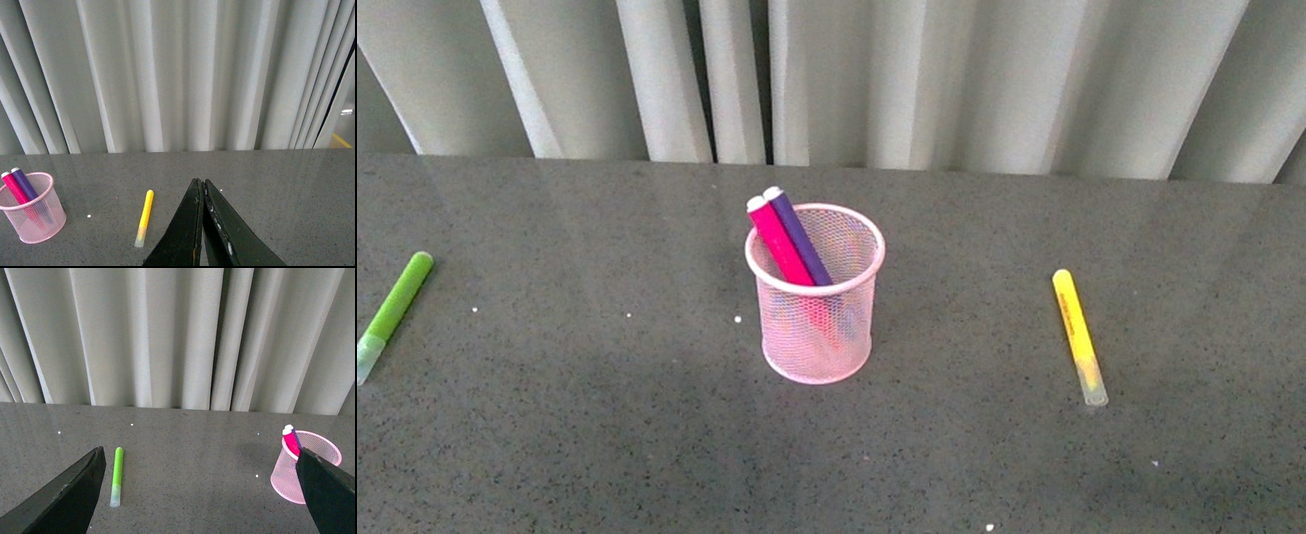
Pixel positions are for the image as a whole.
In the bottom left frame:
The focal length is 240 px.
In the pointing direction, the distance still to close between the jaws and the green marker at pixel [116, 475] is 23.6 centimeters.
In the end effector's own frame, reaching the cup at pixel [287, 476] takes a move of 18.1 centimeters to the right, 23.7 centimeters down and 21.3 centimeters forward.
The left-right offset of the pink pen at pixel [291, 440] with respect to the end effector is 18.5 centimeters to the right.
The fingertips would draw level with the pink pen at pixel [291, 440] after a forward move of 23.9 centimeters.
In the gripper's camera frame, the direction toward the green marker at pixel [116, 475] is down.
